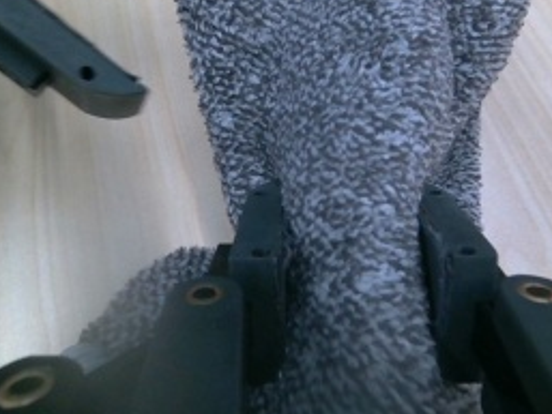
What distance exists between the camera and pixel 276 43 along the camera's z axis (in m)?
0.090

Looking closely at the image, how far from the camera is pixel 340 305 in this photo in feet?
0.212

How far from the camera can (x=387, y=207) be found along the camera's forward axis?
2.71 inches

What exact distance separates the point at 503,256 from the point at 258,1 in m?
0.126

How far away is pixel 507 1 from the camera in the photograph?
94mm

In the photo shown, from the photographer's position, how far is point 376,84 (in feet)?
0.246

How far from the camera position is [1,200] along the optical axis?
0.681 feet

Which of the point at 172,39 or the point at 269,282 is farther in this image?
the point at 172,39

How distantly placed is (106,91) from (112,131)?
127mm

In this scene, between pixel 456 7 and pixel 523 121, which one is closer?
pixel 456 7

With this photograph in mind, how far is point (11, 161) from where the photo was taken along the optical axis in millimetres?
214

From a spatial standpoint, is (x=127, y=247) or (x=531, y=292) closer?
(x=531, y=292)

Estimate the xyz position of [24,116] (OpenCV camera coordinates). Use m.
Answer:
(-0.117, -0.042, 0.223)

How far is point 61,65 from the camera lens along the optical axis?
0.089 metres

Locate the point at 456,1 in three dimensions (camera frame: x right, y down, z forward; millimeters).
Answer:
(37, -43, 92)

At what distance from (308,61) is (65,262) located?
14.7cm

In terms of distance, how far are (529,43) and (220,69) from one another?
162 millimetres

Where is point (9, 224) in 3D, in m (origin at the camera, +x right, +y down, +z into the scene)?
(-0.111, 0.007, 0.202)

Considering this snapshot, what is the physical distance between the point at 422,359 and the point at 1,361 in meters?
0.173

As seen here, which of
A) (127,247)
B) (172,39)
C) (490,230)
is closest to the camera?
(490,230)

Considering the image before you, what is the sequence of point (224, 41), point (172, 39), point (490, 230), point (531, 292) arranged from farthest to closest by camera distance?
point (172, 39) → point (490, 230) → point (224, 41) → point (531, 292)

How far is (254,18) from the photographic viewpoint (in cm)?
9.1
